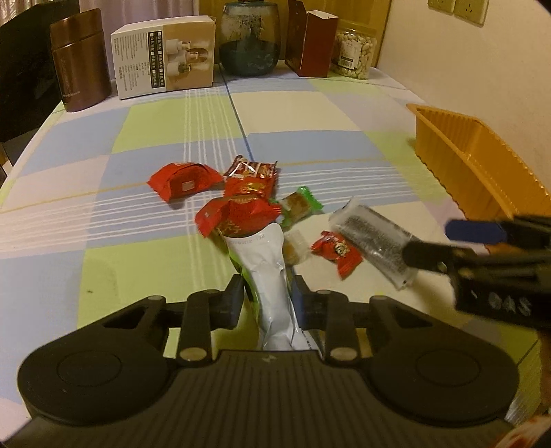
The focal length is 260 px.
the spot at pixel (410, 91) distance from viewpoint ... 54 centimetres
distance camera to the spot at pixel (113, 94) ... 41 centimetres
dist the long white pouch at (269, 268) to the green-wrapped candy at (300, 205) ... 9 centimetres
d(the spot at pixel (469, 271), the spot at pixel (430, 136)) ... 24 centimetres
